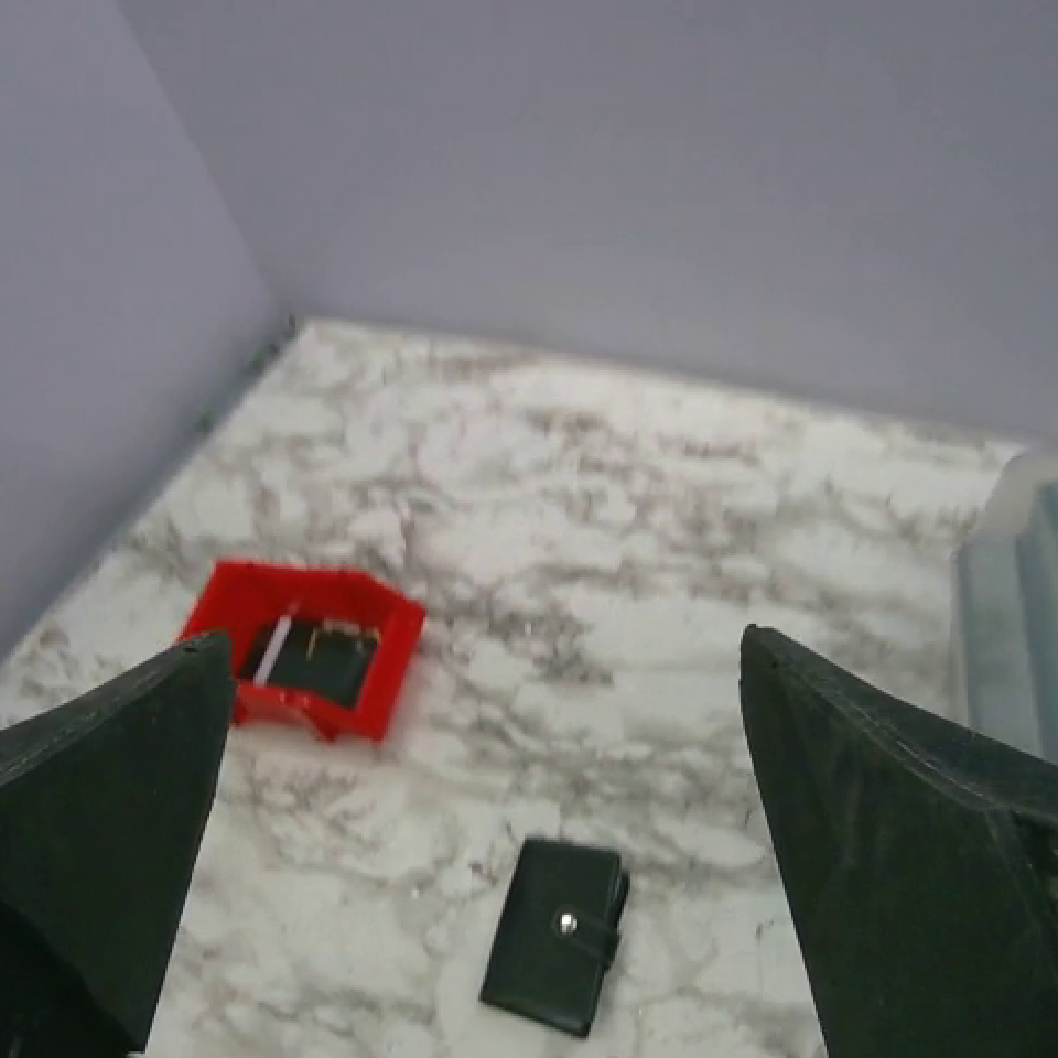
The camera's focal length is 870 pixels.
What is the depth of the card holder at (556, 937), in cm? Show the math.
Physical size: about 7.9 cm
Opposite edges: (500, 916), (617, 950)
Size in pixels = sqrt((617 - 500)^2 + (950 - 916)^2) = 122 px
Depth = focal length * physical size / size in pixels = 870 * 7.9 / 122 = 56.3 cm
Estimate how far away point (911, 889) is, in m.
0.084
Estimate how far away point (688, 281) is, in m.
0.774
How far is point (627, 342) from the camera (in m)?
0.871
